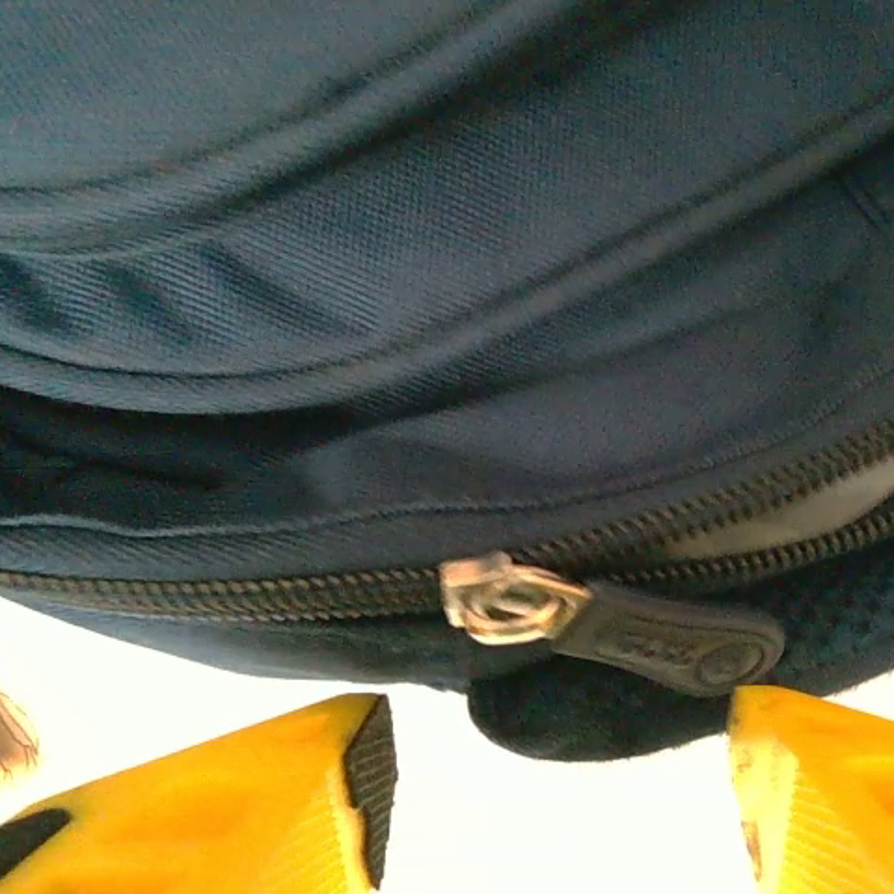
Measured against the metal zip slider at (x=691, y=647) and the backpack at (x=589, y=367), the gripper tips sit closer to the metal zip slider.
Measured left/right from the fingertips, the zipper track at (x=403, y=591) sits 17 mm left.
